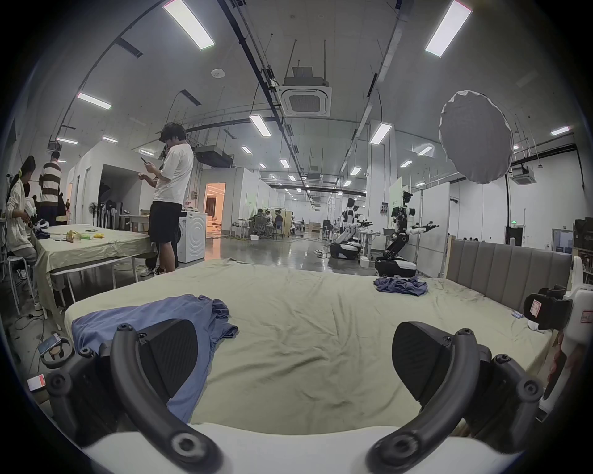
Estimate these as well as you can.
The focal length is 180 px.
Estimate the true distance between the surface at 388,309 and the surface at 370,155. approximately 7.01 m
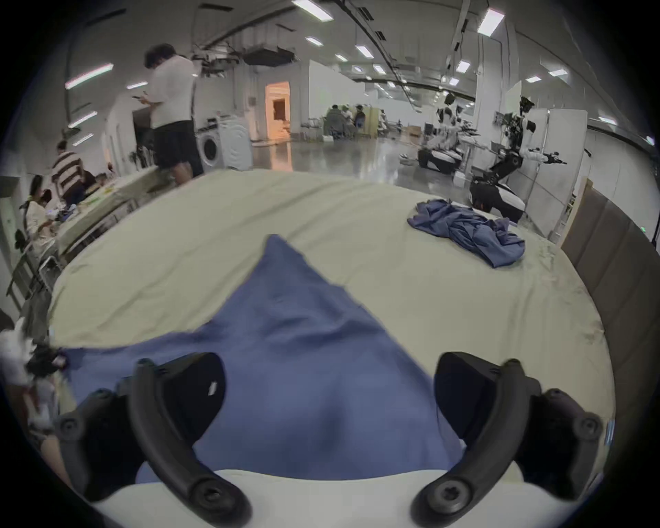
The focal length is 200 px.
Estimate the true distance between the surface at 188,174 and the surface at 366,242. approximately 1.72 m
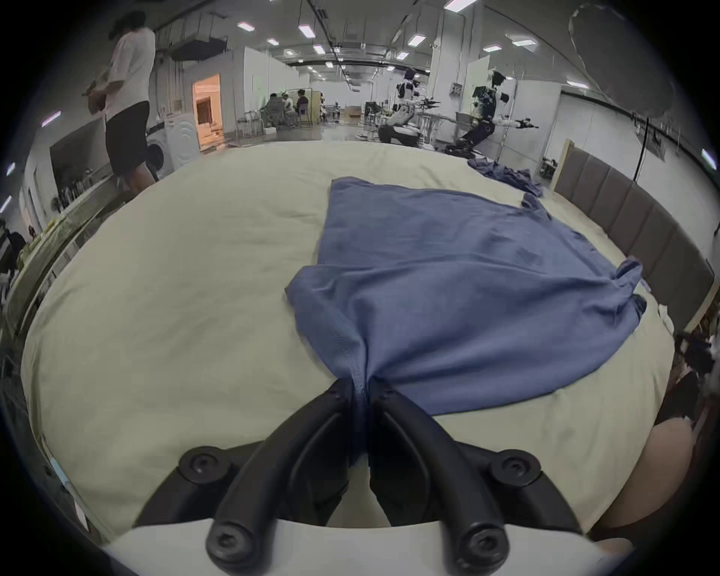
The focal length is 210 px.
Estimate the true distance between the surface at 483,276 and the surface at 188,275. approximately 0.28 m
